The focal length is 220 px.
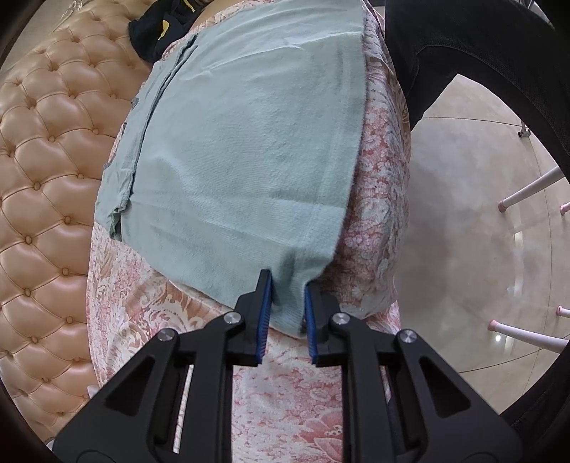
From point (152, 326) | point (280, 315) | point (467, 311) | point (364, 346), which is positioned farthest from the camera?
point (467, 311)

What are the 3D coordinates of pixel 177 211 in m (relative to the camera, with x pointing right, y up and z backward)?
(-0.095, 0.012, -0.171)

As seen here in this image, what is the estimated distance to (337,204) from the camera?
0.339ft

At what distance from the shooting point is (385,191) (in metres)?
0.10

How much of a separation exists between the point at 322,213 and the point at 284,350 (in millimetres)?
97

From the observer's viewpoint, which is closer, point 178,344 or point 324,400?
point 178,344

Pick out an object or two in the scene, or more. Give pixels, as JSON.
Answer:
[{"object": "shirt", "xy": [249, 160]}]

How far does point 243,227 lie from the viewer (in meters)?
0.13

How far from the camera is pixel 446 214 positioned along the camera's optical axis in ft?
1.78

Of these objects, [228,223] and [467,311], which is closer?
[228,223]

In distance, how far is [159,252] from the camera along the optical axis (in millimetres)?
186

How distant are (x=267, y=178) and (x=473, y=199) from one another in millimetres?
711

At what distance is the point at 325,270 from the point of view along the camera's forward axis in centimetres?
10.7

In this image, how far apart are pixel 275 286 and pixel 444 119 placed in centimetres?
87.4

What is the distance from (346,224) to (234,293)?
81 mm

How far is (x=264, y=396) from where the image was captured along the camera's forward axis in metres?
0.13

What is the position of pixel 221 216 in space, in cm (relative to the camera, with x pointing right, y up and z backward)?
(-4.5, 0.5, -14.4)

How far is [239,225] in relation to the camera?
0.14m
